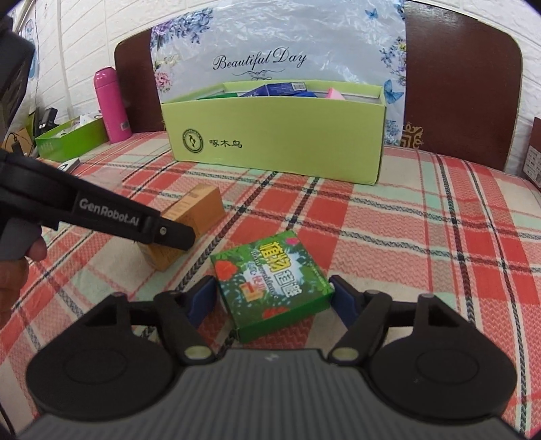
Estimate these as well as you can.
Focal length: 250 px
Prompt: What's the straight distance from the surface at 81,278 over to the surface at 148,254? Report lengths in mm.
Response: About 84 mm

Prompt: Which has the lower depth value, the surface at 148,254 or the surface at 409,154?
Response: The surface at 148,254

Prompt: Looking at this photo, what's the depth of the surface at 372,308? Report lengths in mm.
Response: About 82 mm

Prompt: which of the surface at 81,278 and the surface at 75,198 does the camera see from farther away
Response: The surface at 81,278

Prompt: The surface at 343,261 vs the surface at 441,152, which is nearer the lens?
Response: The surface at 343,261

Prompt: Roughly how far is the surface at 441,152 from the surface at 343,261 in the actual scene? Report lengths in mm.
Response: About 303 mm

